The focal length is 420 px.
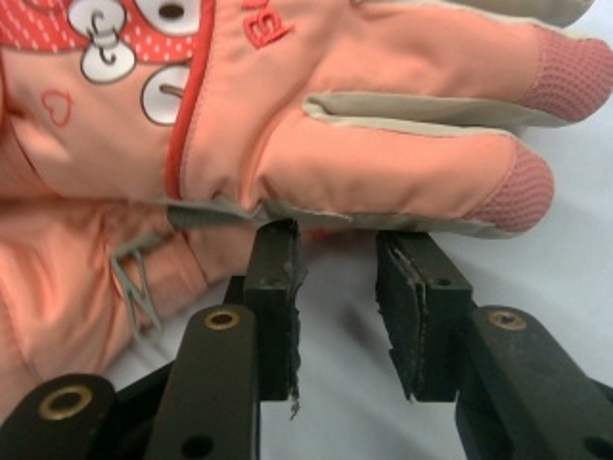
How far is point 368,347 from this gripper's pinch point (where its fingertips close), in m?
0.03

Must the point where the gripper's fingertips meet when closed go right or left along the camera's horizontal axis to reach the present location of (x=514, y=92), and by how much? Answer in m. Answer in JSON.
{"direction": "right", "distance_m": 0.032}

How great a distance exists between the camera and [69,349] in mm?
98

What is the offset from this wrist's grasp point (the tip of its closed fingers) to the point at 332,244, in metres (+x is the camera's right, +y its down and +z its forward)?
(0.001, -0.002, 0.026)

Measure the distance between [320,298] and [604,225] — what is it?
94 mm

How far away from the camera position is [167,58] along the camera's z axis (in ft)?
0.27

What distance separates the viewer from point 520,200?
7.5 centimetres

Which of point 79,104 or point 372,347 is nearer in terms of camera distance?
point 79,104

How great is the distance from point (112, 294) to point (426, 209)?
0.09 metres

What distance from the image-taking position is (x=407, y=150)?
77 mm

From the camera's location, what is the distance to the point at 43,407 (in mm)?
53

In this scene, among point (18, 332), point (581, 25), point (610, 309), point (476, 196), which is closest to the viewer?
point (476, 196)

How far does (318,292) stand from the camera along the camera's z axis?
0.454 ft

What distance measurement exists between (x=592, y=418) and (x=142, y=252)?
93 millimetres

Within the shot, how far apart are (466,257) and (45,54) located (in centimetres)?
12.2

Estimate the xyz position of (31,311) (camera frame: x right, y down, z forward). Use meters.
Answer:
(-0.069, 0.021, 0.104)

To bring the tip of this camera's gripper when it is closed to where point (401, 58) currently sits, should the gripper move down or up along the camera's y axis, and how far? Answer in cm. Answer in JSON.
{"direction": "up", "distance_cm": 4.0}

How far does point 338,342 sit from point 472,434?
0.06 meters

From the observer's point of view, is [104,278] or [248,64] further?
[104,278]

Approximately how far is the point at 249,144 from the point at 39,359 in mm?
69

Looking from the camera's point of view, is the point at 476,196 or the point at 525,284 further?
the point at 525,284

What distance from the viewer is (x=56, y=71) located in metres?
0.08

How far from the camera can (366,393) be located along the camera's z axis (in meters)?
0.12

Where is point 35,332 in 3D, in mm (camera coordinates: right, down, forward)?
(-63, 24, 95)

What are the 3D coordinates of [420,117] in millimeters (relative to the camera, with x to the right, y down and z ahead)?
(23, -23, 85)

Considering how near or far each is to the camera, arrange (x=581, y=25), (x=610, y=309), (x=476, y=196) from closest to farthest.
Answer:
1. (x=476, y=196)
2. (x=610, y=309)
3. (x=581, y=25)

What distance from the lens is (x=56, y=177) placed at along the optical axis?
10.3 centimetres
